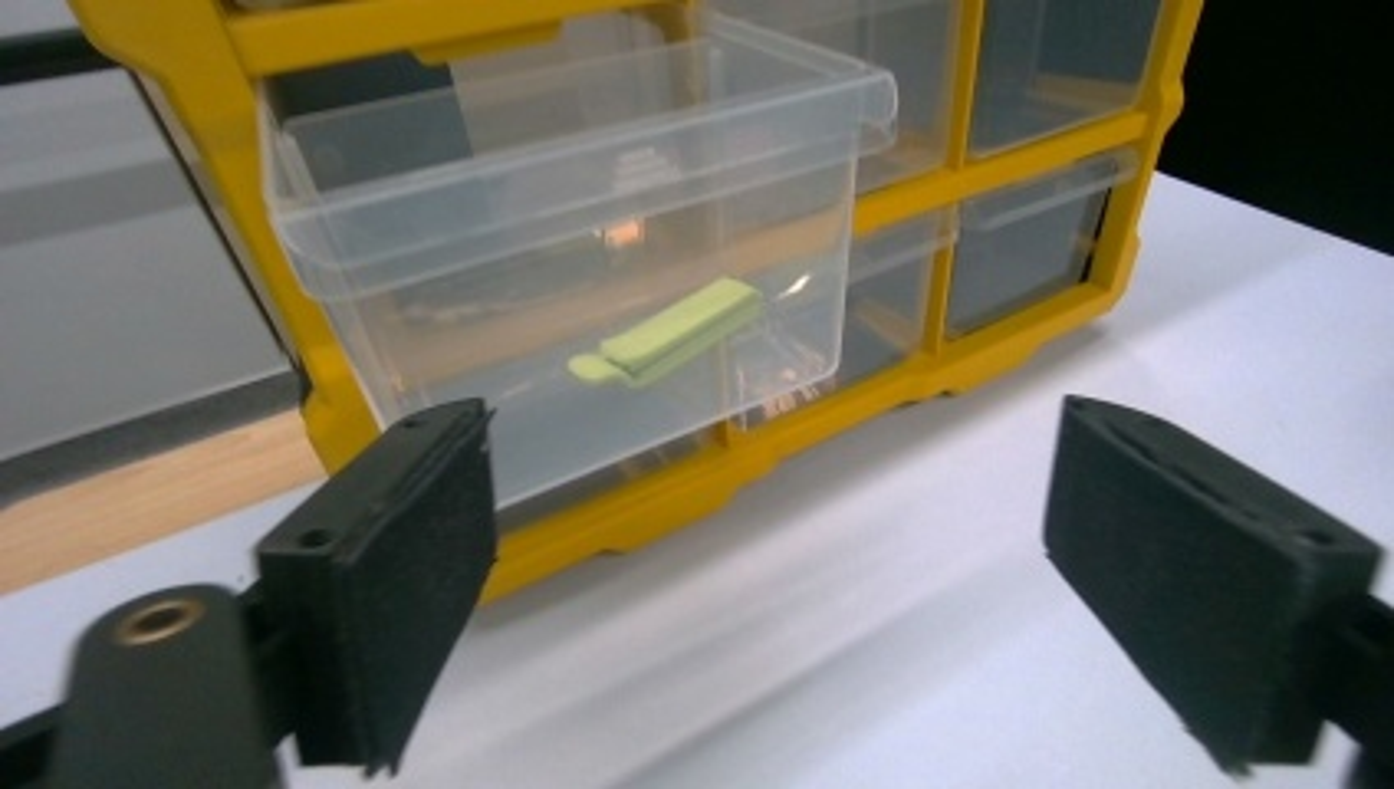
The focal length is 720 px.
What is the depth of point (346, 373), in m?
0.21
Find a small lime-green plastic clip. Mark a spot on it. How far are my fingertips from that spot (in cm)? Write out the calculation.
Where the fingertips would meet: pixel (759, 441), depth ≈ 11.4 cm
Small lime-green plastic clip: pixel (642, 353), depth ≈ 16.4 cm
Forward = object depth - fingertip depth = 16.4 - 11.4 = 5.0 cm
Right of the fingertips ≈ -2.2 cm
Down from the fingertips ≈ -1.7 cm
Distance = √(forward² + right² + down²) = √(5.0² + (-2.2)² + (-1.7)²) = 5.7 cm
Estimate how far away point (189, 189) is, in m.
1.13
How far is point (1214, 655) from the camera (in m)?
0.07
